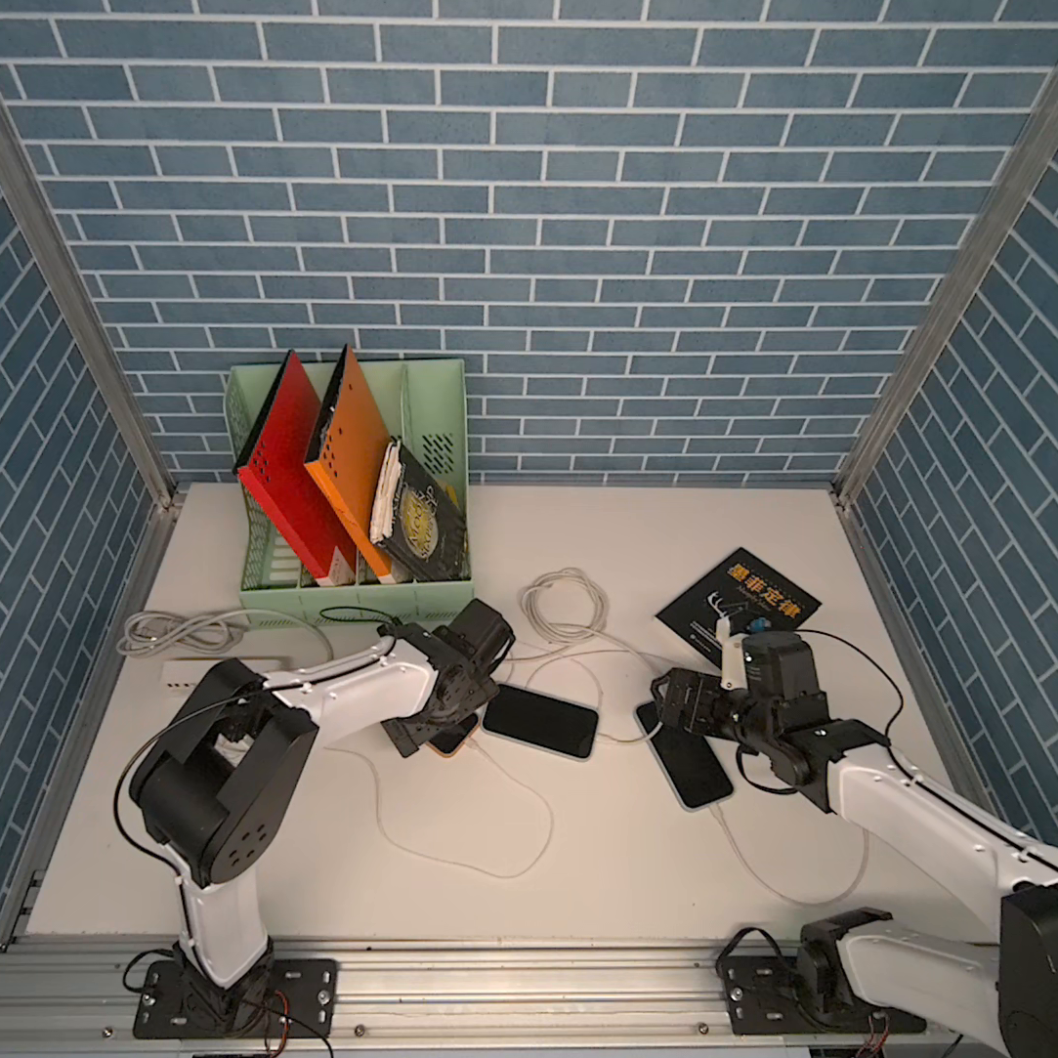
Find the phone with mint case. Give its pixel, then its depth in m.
(556, 722), 0.951 m
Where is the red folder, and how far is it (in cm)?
(272, 459), 86.4 cm
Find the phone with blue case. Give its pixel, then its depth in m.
(689, 763), 0.916 m
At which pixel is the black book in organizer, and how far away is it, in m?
(417, 518), 0.985 m
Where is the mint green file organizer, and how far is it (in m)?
(423, 405), 1.068 m
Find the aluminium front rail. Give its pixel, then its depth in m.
(120, 1004), 0.749 m
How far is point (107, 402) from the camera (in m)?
1.093
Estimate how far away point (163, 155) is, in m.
0.852
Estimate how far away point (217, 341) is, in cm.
104.9
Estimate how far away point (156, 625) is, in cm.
101.2
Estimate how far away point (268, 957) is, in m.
0.664
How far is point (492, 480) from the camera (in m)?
1.269
